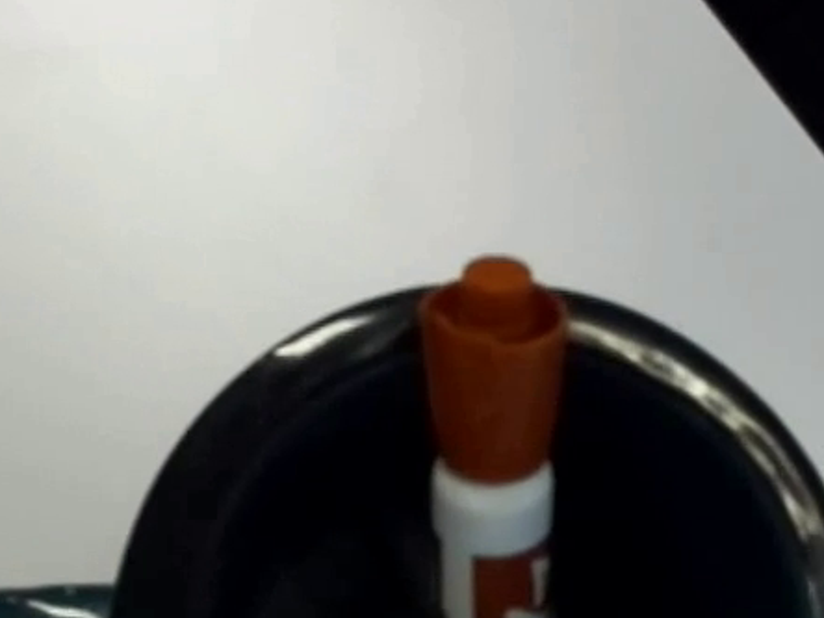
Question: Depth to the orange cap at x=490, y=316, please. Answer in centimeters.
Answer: approx. 17.0 centimeters

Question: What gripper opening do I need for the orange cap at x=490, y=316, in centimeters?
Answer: approx. 1.8 centimeters

